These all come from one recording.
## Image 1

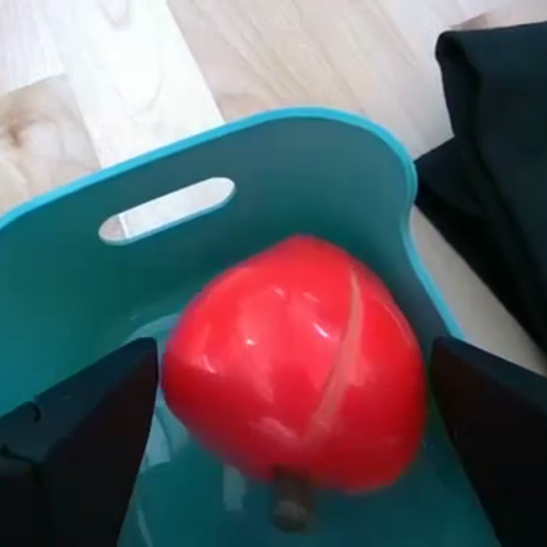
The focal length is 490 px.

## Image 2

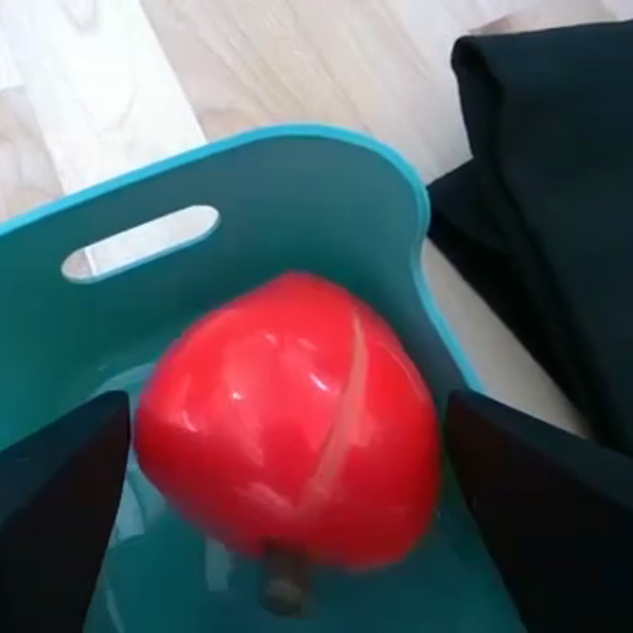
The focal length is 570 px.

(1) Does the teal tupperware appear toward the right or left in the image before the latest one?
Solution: left
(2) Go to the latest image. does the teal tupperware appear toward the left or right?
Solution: left
